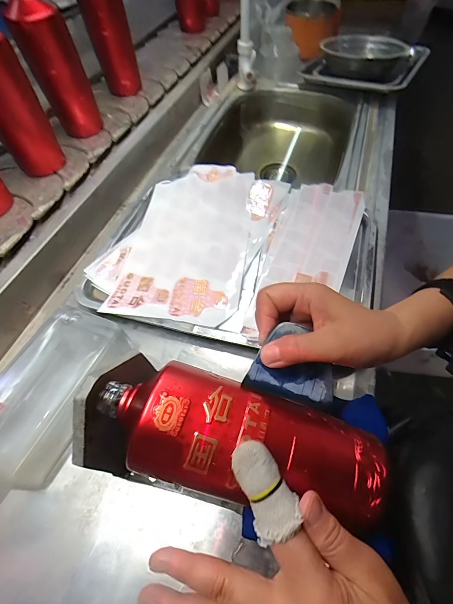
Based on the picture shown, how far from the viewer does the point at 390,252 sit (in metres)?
1.21

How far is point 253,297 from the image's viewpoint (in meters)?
0.42

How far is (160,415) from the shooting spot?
0.668 feet

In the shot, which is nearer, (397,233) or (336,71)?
(336,71)

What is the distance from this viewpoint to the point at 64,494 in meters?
0.30

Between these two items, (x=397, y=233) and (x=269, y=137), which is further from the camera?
(x=397, y=233)

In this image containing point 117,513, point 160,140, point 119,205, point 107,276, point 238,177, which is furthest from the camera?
point 160,140

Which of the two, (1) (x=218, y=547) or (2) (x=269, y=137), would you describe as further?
(2) (x=269, y=137)

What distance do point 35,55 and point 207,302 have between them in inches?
19.55

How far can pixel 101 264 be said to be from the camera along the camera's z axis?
0.47 m

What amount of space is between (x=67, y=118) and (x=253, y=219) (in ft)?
1.35

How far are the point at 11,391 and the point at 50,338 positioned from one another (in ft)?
0.21

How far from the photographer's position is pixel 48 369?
34.1cm

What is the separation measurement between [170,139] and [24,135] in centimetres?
27.5

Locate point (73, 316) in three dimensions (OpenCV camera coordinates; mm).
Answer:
(-175, 18, 378)

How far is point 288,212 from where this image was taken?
494 mm

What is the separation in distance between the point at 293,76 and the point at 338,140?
180mm

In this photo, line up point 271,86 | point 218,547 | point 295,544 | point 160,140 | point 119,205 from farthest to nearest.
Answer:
1. point 271,86
2. point 160,140
3. point 119,205
4. point 218,547
5. point 295,544

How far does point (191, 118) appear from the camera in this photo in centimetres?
74.5

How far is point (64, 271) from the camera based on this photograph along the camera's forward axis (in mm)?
504

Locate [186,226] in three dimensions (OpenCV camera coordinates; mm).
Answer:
(-61, -120, 506)

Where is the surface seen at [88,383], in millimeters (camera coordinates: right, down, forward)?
(-99, 61, 235)

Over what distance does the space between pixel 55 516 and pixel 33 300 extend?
0.29 metres
